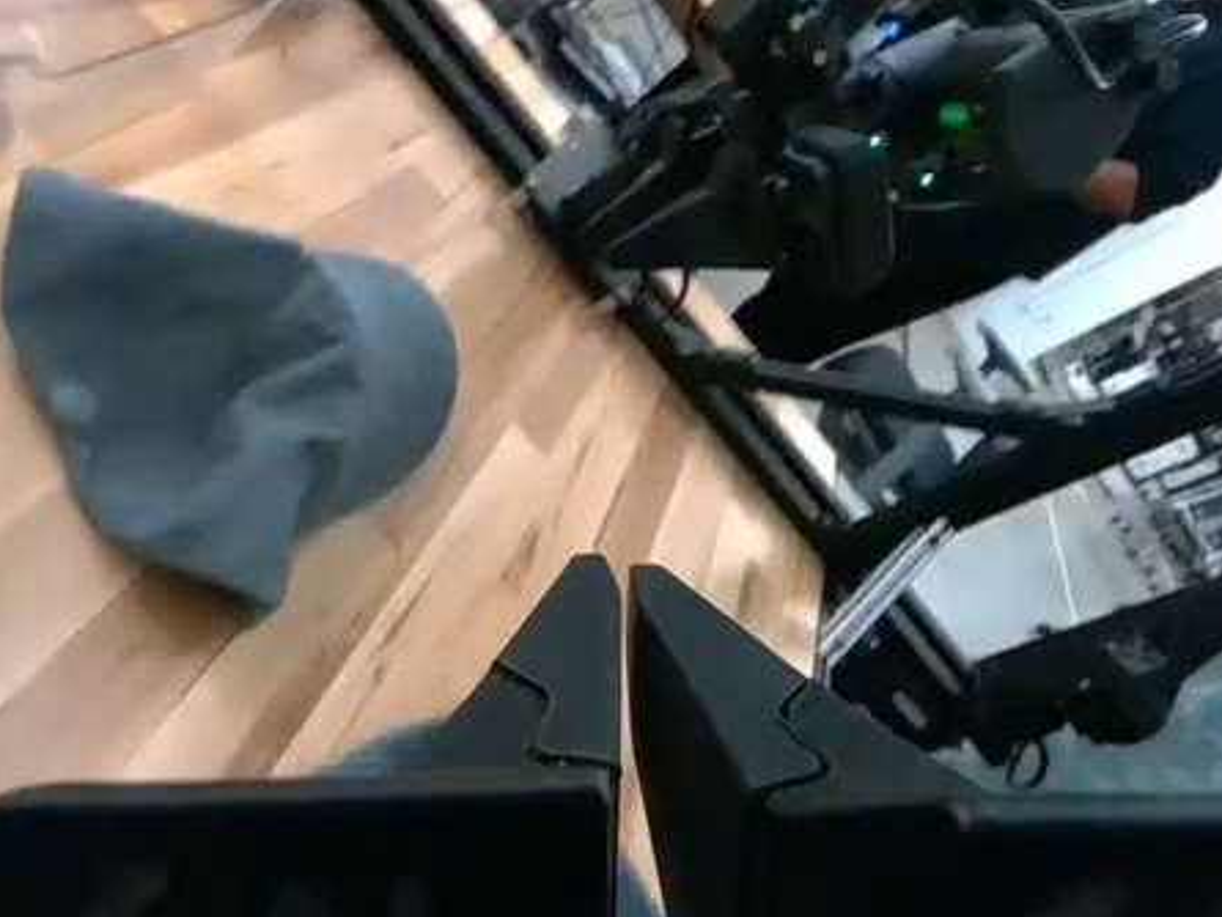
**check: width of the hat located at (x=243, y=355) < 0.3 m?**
yep

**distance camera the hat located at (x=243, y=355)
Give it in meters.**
approx. 0.390 m

